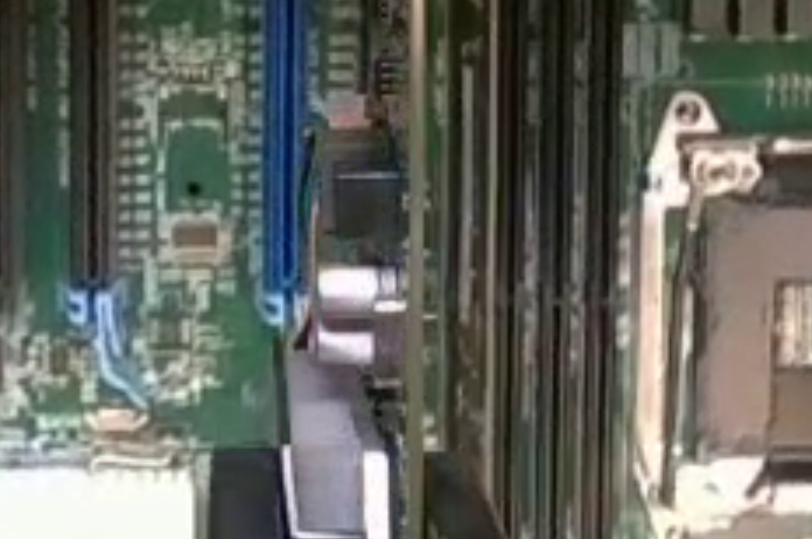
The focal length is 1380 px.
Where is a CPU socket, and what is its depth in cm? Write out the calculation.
Pixel: (806, 278)
Opposite edges: (805, 514), (810, 139)
Span in pixels = sqrt((810 - 805)**2 + (514 - 139)**2) = 375 px
Real span ~ 8.1 cm
Depth = focal length * real span / span in pixels = 1380 * 8.1 / 375 = 29.8 cm
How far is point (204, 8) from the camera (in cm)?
29.5
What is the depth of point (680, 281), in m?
0.298
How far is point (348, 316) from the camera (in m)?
0.150
